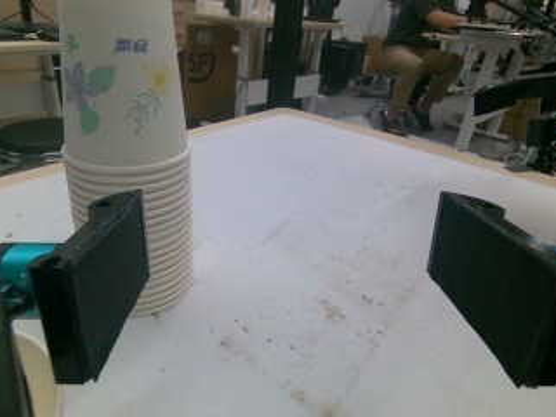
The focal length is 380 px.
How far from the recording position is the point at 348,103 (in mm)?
3739

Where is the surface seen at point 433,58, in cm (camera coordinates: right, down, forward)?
(108.2, -104.9, 268.6)

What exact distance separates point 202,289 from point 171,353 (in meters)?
0.057

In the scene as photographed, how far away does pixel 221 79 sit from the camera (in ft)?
8.834

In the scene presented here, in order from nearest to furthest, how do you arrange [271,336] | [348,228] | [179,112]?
[179,112] < [271,336] < [348,228]

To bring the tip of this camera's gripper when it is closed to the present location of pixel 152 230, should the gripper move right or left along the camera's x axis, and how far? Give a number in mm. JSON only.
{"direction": "left", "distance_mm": 75}

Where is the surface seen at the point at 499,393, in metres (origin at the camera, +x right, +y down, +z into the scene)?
(0.123, 0.103, 0.216)

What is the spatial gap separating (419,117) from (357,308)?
120.53 inches

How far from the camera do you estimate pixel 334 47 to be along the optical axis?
395.8 cm

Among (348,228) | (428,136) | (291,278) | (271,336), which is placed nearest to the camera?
(271,336)

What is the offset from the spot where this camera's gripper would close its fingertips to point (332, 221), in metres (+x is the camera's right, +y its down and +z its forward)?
(0.050, 0.005, 0.254)

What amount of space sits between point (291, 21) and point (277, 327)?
1.342m

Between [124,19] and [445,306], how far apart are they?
0.268 m

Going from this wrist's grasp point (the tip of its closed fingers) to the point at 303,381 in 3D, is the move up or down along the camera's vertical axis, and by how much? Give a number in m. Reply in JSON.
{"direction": "down", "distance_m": 0.087}

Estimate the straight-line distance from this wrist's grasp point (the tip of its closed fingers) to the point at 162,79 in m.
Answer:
0.117

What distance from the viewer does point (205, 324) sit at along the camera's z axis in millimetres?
234

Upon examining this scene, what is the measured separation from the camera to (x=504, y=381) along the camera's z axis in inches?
8.79

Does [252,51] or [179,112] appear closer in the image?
[179,112]

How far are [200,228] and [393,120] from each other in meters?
2.735

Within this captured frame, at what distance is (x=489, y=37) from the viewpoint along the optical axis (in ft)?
4.625

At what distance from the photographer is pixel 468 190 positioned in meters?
0.479

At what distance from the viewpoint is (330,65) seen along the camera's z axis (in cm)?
405.6

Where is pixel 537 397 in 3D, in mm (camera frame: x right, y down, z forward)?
(144, 105, 218)

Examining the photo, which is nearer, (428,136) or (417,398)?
(417,398)

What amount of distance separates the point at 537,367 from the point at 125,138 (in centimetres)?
17.7

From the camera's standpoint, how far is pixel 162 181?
0.202 meters
